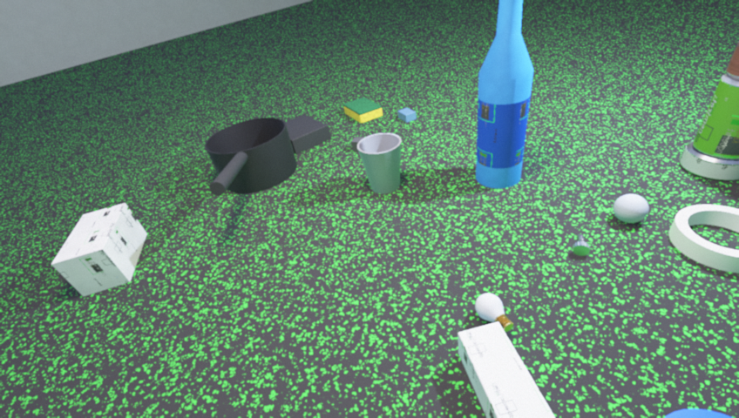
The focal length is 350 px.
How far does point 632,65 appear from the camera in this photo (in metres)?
0.951

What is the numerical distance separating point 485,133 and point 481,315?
0.976ft

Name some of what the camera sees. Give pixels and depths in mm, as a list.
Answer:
- box [101, 250]: 513 mm
- ball [630, 208]: 469 mm
- sponge [362, 110]: 920 mm

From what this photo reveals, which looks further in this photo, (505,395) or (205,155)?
(205,155)

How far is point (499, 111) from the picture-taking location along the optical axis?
0.523 meters

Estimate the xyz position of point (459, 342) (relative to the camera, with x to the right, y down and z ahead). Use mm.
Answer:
(93, 138, 359)

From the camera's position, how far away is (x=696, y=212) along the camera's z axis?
457mm

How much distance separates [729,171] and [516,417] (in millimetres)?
524

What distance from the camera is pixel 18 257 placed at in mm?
664

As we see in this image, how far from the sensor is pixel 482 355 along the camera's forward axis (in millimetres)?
332

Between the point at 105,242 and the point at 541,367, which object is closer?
the point at 541,367

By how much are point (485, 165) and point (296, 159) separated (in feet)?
1.410

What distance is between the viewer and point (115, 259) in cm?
53.6

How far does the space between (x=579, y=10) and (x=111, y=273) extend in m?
1.966

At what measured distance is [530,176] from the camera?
617 millimetres

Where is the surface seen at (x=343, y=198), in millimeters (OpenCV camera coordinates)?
(-48, -20, 653)

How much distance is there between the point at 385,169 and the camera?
0.605m

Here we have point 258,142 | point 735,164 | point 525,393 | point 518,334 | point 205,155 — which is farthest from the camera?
point 205,155
